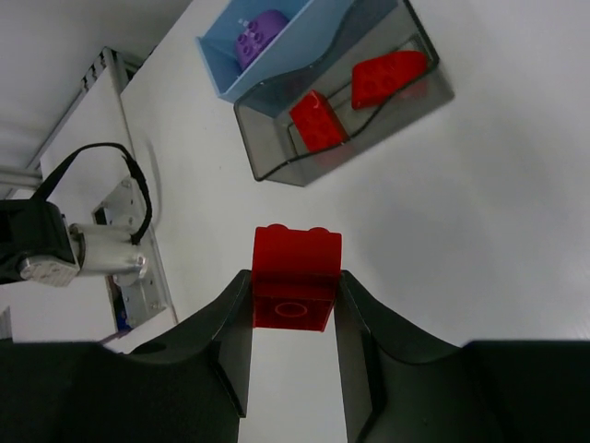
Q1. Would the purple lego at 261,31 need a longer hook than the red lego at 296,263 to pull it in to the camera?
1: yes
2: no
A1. 1

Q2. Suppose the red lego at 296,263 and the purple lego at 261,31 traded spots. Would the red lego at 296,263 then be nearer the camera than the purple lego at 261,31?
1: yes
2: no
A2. 2

